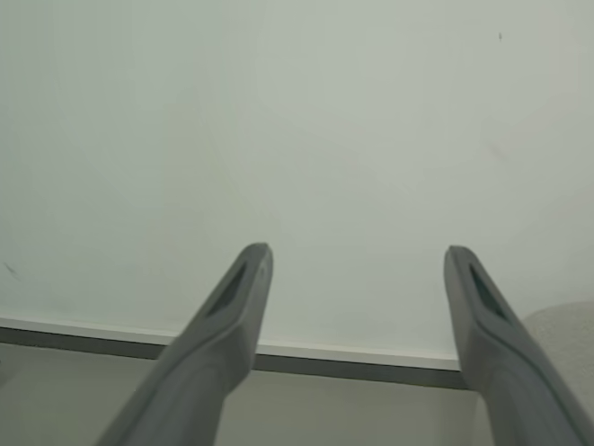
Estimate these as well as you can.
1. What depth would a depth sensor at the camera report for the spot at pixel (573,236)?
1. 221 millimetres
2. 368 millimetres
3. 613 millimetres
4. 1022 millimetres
3
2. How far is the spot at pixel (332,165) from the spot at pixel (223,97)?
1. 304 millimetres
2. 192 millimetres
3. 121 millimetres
2
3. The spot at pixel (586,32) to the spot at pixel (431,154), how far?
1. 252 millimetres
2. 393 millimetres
1
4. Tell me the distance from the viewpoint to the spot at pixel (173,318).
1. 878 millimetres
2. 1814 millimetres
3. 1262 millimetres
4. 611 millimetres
1
